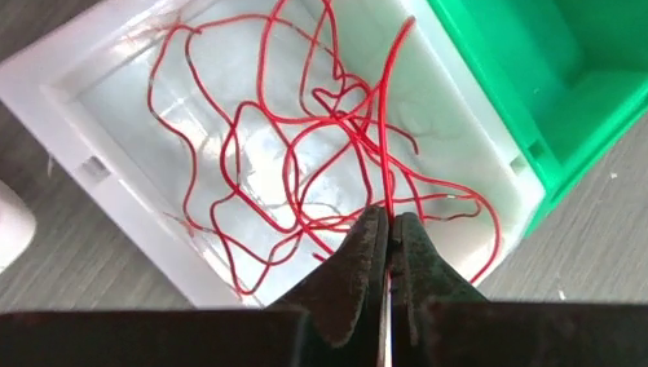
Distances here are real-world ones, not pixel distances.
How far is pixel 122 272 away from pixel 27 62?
4.37 inches

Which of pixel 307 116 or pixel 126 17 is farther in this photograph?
pixel 307 116

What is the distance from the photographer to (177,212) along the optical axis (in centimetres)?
24.3

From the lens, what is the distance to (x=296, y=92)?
250mm

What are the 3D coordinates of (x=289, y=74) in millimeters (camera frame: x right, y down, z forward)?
(-15, -48, 248)

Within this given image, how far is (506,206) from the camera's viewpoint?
219mm

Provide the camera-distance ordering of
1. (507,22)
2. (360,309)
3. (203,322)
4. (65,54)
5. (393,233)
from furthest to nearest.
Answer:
(507,22) → (65,54) → (393,233) → (360,309) → (203,322)

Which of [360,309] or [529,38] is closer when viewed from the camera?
[360,309]

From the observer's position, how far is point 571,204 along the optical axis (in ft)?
1.01

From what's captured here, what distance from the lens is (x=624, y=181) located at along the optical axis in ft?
1.05

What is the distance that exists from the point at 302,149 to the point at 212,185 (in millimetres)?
41

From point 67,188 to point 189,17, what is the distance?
0.08m

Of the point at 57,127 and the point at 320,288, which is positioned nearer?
the point at 320,288

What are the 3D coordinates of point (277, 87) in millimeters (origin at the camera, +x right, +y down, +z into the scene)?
(-20, -42, 248)

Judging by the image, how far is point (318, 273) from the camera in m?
0.10

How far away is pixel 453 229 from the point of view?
0.26m

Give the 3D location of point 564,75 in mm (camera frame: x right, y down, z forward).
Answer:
(135, -61, 298)

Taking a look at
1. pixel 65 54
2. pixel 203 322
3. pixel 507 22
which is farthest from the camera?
pixel 507 22

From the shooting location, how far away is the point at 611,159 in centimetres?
31.6

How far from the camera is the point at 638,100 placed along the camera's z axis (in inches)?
10.42

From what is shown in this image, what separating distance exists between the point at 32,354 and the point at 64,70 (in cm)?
13.7

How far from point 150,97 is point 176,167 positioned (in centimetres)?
3.0

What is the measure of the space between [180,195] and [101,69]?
0.08 meters
